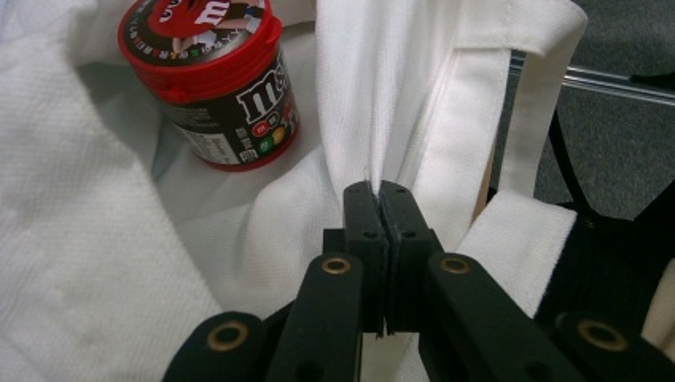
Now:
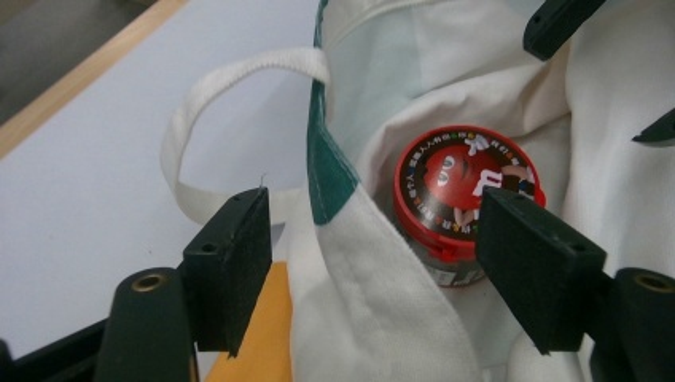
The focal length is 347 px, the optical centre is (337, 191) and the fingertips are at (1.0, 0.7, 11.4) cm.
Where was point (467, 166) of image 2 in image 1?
[193, 2]
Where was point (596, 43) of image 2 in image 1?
out of view
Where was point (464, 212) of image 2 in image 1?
[182, 40]
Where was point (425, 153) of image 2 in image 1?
[152, 1]
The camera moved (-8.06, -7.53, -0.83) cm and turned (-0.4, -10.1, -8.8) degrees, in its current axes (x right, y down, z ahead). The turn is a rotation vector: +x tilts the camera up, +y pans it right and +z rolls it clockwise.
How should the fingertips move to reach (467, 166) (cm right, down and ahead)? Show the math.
Match in image 1: (193, 2)
Lens distortion: small
Without the rotation = (193, 2) rotated by (0.4, 10.1, 8.8) degrees = (289, -6)
Shift in x = 289 − 467 = -178 px
Pixels from centre = 289 − 337 = -48 px
Depth = (focal length × move right − pixels from centre × move ahead) ÷ shift = (347 × (-8.06) − (-48) × (-0.83)) ÷ (-178) = (-2796.82 − 39.84) ÷ (-178) = -2836.66 ÷ (-178) = 15.9 cm
Right of the camera = (x − centre x) × depth ÷ focal length = (467 − 337) × 15.9 ÷ 347 = 6.0 cm
Down from the camera = (y − centre y) × depth ÷ focal length = (166 − 191) × 15.9 ÷ 347 = -1.1 cm
Offset = (right, down, depth) − fingertips = (6.0, -1.1, 15.9) − (1.0, 0.7, 11.4) = (5.0, -1.8, 4.5) cm
Would closing now pinch that exact spot? no
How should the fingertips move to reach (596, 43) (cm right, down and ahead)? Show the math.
Match in image 1: out of view, so can't triangulate
Depth by eye ≈ 17.8 cm
Right of the camera ≈ 13.4 cm
Down from the camera ≈ -7.7 cm
Offset = (right, down, depth) − fingertips = (13.4, -7.7, 17.8) − (1.0, 0.7, 11.4) = (12.4, -8.4, 6.4) cm
Would closing now pinch that exact spot? no
